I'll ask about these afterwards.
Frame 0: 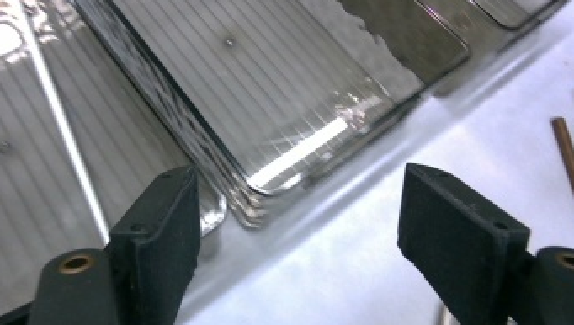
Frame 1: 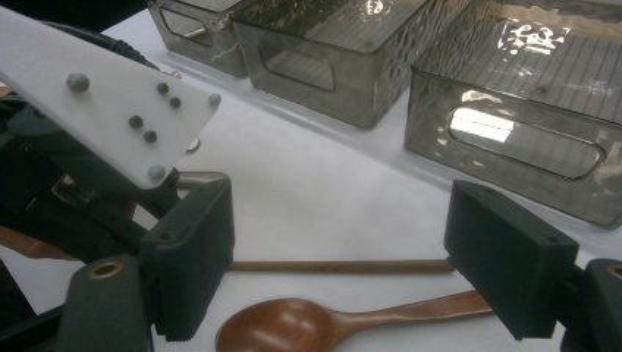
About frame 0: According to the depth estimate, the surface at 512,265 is 0.07 meters from the camera.
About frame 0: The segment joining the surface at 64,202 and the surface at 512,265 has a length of 0.22 meters.
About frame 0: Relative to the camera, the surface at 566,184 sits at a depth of 0.28 meters.
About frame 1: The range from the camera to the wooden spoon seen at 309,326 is 0.17 meters.
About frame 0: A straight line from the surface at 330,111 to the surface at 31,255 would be 0.21 meters long.
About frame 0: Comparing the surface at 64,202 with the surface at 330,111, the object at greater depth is the surface at 330,111.
